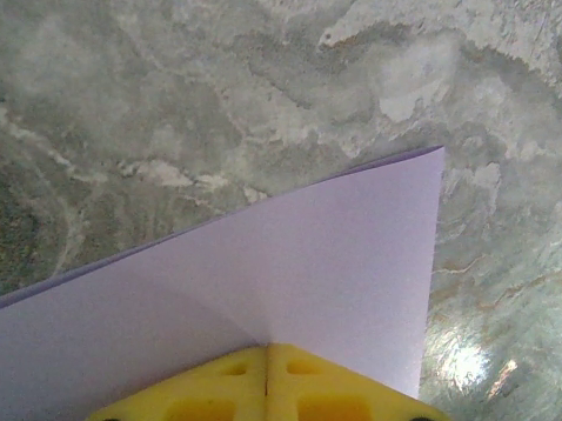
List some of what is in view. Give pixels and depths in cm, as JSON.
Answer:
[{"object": "sheet", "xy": [286, 256], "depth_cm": 8.7}]

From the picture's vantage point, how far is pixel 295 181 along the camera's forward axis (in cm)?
8.3

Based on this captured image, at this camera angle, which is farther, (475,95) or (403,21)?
(475,95)

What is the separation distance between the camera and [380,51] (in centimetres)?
8.5

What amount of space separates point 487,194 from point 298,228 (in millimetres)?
65

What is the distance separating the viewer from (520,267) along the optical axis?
155 millimetres

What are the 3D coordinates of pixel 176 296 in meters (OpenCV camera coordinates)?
(-0.017, 0.014, 0.076)

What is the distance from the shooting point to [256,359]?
0.083 meters

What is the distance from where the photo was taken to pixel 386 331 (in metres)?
0.118

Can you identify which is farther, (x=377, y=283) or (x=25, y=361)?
(x=377, y=283)

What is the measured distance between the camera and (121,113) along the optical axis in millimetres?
60

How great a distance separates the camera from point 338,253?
9.6 cm

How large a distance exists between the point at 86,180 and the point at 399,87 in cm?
6.1

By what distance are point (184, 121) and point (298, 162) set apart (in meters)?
0.024

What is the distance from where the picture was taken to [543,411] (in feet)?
0.745

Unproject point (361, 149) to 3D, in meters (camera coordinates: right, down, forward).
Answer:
(0.016, -0.012, 0.091)
